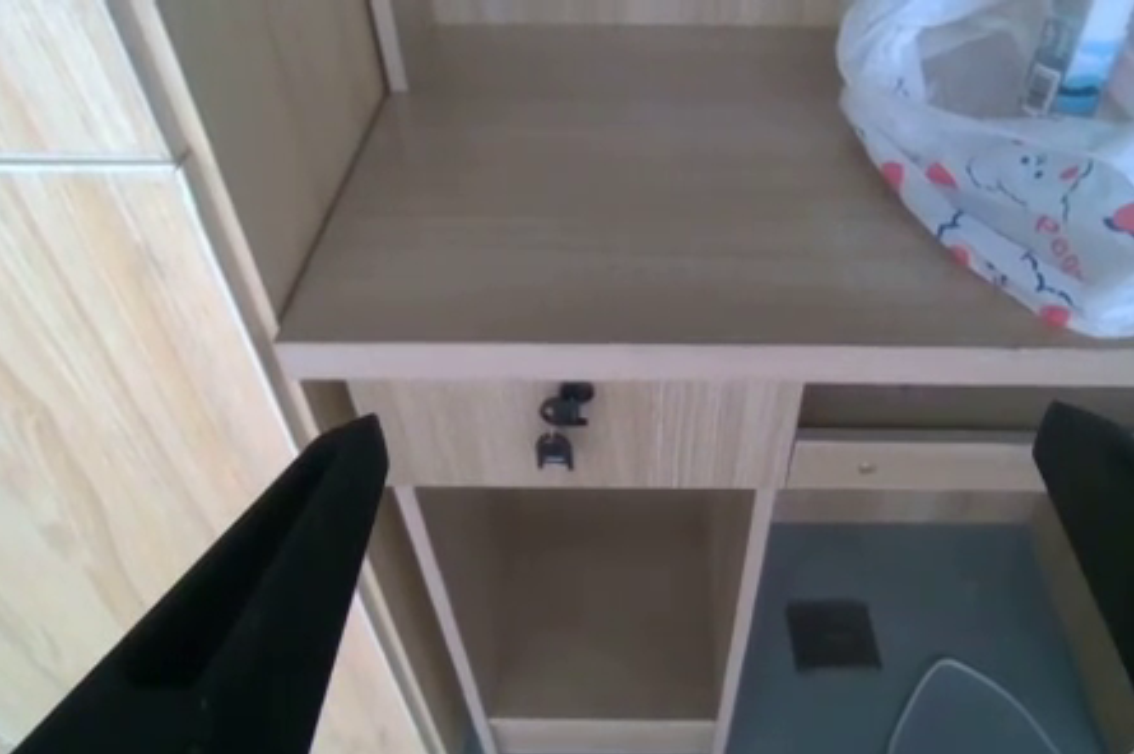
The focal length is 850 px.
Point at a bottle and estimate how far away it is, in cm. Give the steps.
Pixel: (1079, 52)
Endpoints: (1041, 43), (1111, 66)
Size in pixels = sqrt((1111 - 1041)^2 + (66 - 43)^2) = 74 px
True size: about 4.9 cm
Depth = focal length * true size / size in pixels = 850 * 4.9 / 74 = 56.3 cm
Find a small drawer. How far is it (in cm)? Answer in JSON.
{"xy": [676, 434], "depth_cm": 57.9}
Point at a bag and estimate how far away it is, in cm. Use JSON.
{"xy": [1102, 212], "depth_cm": 47.6}
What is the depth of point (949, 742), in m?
1.08
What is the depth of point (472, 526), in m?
0.84
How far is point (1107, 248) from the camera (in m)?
0.48
